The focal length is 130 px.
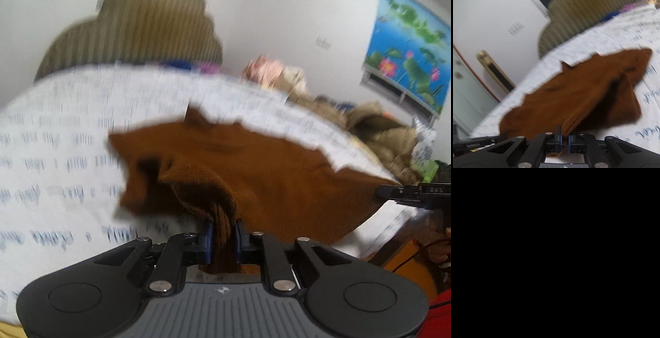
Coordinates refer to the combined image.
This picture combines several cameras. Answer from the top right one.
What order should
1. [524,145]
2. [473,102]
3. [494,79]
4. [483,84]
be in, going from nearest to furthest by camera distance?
1. [524,145]
2. [473,102]
3. [494,79]
4. [483,84]

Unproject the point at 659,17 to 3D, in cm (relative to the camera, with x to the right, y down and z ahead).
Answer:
(38.2, -27.2, 33.4)

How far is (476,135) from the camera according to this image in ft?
1.888

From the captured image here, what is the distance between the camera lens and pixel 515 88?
138.9cm

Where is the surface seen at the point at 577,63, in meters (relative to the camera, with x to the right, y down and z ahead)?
(0.078, -0.076, 0.482)

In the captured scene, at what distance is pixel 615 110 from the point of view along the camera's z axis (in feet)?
0.580

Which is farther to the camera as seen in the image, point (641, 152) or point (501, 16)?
point (501, 16)

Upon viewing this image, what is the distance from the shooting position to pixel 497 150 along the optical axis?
68 mm

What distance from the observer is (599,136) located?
0.580 feet

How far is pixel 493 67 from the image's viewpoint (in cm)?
127.2

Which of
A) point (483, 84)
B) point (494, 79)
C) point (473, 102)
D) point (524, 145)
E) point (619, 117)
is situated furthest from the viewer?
point (483, 84)

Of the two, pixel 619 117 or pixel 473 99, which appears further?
pixel 473 99

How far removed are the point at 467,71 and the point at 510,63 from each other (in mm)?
578

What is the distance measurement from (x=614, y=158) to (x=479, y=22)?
1.809m

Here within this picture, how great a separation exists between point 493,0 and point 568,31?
1.067 metres

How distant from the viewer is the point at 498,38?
4.628 feet

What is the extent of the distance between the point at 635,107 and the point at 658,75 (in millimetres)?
100

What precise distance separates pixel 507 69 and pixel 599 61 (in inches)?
53.72

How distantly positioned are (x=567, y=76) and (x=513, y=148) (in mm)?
377

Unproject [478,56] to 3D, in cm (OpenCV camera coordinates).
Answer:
(-84.5, -31.8, 121.0)

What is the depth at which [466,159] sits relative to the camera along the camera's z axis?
0.048 metres

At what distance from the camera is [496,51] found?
56.85 inches

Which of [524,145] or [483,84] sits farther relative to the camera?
[483,84]
